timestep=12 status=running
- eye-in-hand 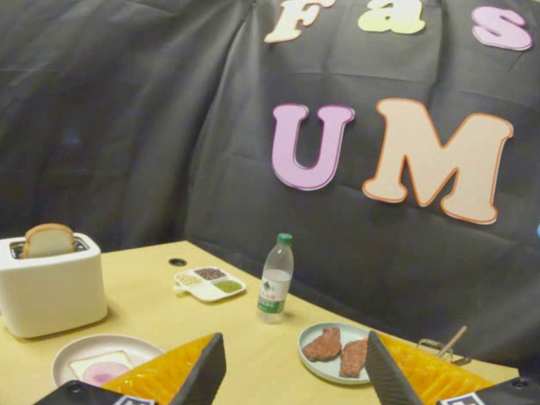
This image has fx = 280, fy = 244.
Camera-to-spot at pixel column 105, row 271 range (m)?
It's roughly 0.638 m from the lens.
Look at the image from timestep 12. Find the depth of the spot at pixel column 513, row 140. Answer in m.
Roughly 0.487 m from the viewpoint.
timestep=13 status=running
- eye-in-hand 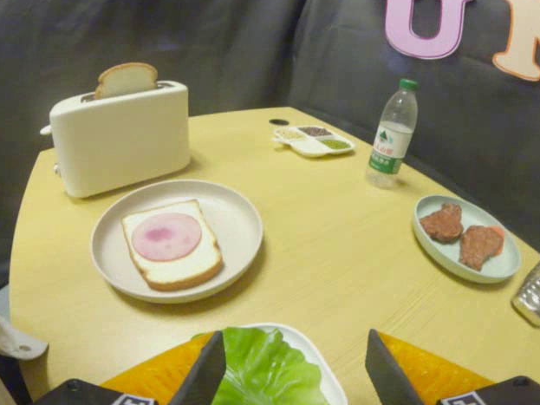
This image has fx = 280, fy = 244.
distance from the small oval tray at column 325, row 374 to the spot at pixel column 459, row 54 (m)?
Somewhere around 0.745 m.
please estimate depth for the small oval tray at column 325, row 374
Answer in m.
Its depth is about 0.201 m.
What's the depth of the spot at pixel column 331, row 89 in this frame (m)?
Close to 0.848 m.
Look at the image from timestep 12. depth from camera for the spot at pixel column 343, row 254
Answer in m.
0.752 m from the camera.
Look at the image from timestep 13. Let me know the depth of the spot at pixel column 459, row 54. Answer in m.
About 0.463 m.
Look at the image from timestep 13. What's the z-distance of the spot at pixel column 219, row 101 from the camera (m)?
It's 0.938 m away.
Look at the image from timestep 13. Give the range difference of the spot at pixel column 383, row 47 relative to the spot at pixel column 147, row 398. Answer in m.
About 0.570 m further away.
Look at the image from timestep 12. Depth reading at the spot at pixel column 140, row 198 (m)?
Estimated at 0.985 m.
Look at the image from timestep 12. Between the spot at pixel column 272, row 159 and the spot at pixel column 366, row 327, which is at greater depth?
The spot at pixel column 272, row 159 lies farther out.
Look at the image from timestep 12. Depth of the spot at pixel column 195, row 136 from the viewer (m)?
That's 1.070 m.
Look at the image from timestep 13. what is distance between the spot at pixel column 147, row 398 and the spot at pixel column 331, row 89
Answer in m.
I get 0.956 m.
